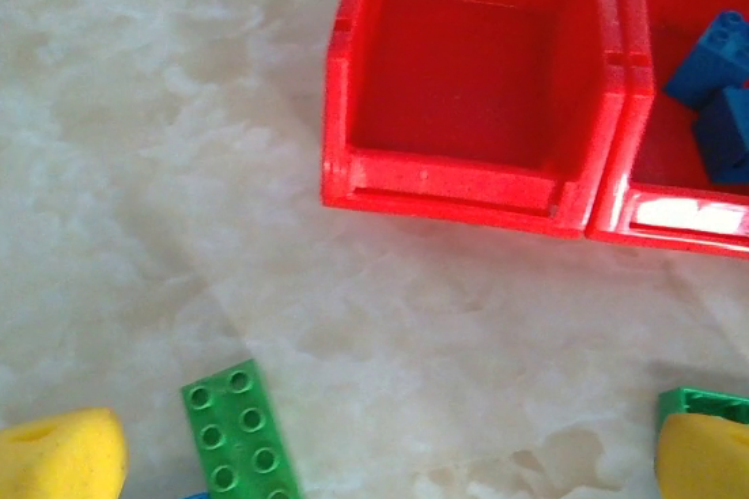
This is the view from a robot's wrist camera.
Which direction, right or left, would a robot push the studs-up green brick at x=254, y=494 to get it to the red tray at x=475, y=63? right
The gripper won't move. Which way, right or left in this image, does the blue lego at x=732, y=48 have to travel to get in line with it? left
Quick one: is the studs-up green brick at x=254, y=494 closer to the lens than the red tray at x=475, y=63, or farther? closer
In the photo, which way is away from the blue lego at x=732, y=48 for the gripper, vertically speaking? down
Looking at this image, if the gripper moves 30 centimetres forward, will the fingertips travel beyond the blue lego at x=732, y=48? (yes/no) Yes.
